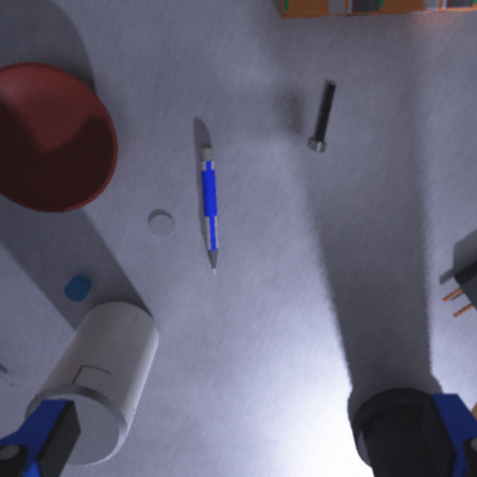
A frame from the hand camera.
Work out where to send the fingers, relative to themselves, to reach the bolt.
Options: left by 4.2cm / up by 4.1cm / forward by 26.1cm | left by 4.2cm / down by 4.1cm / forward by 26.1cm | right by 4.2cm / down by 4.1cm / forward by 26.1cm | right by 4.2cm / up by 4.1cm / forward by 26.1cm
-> right by 4.2cm / up by 4.1cm / forward by 26.1cm
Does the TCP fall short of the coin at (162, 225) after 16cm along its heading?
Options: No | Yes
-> Yes
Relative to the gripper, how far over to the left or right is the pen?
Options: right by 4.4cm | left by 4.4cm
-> left by 4.4cm
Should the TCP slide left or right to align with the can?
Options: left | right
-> left
